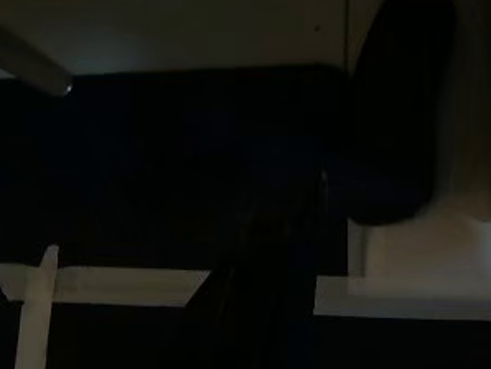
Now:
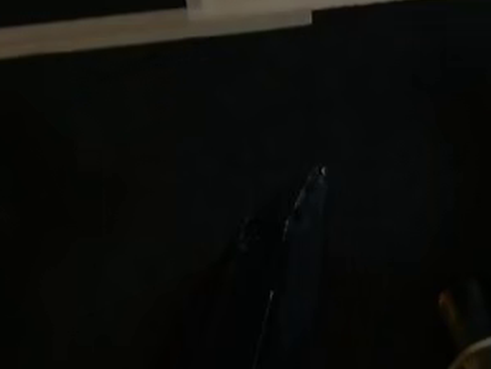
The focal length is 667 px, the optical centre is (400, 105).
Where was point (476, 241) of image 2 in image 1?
out of view
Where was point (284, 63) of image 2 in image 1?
[456, 364]
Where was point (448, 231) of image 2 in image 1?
out of view
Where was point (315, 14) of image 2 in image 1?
out of view
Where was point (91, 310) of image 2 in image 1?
out of view
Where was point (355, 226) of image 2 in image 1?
out of view
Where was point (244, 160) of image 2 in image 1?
out of view
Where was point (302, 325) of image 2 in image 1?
on the gripper
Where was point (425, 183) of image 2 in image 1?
out of view
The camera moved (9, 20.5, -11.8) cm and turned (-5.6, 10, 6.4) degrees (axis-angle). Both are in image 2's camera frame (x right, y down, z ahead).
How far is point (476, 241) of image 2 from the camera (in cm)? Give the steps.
Match in image 1: out of view, so can't triangulate
Depth by eye ≈ 67.4 cm
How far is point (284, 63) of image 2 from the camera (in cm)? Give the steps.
Match in image 1: (456, 364)
Lens distortion: small
Without the rotation = (456, 364) rotated by (5.6, -10, -6.4) degrees = (364, 290)
Parallax in y = 290 - 63 = 227 px
Pixels from centre = 290 - 105 = 185 px
Depth = (focal length × move down - pixels from centre × move ahead) / parallax = (667 × 20.5 - 185 × (-11.8)) / 227 = (13673.5 - (-2183)) / 227 = 15856.5 / 227 = 69.9 cm
